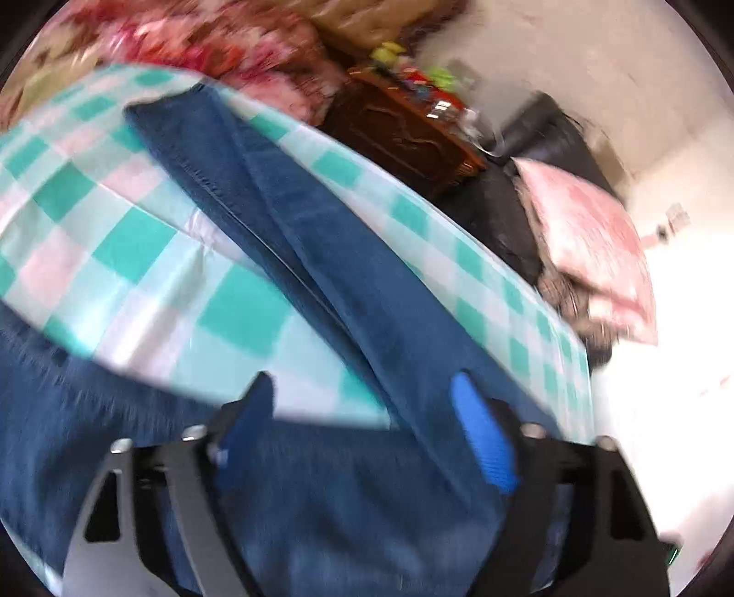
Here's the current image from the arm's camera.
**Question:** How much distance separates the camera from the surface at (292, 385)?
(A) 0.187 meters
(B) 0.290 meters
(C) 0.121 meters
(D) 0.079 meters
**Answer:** (A) 0.187 meters

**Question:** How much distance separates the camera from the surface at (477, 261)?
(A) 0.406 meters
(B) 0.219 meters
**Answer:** (A) 0.406 meters

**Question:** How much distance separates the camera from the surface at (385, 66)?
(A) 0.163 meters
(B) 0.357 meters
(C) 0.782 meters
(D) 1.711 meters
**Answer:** (C) 0.782 meters

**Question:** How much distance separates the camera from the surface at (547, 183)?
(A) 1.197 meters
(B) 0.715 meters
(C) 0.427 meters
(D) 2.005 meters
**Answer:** (B) 0.715 meters

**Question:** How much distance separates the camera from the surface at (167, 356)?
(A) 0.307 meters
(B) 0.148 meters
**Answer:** (B) 0.148 meters

